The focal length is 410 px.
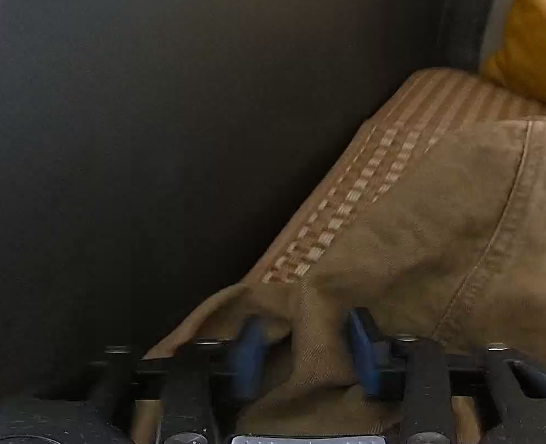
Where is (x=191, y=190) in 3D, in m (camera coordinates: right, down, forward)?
(-0.041, -0.016, 0.205)

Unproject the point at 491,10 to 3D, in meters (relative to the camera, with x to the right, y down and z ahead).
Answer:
(0.256, -0.259, 0.398)

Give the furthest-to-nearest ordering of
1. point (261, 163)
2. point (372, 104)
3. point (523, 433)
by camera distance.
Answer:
point (372, 104), point (261, 163), point (523, 433)

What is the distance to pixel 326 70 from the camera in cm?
26.3

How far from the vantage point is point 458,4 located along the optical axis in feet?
1.30

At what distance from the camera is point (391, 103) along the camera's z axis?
33.3 centimetres

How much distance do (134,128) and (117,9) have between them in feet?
0.17

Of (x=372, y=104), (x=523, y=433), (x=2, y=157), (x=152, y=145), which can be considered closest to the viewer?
(x=523, y=433)

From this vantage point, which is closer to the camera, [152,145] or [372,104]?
[152,145]

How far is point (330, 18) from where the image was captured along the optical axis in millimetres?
249

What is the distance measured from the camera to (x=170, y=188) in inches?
7.65

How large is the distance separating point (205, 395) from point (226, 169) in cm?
15.7

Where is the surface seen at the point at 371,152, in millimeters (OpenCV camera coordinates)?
(70, -50, 285)

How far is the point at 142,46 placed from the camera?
0.16 metres

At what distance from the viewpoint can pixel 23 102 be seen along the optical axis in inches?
5.17

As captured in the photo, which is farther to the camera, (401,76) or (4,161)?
(401,76)

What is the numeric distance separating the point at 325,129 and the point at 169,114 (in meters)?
0.13

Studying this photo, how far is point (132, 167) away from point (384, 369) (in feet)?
0.44

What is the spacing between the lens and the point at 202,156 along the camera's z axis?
0.20 m

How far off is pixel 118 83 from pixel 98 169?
0.04m

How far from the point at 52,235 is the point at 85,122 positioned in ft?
0.15

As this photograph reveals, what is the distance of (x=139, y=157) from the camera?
0.18 m

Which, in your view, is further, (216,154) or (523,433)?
(216,154)
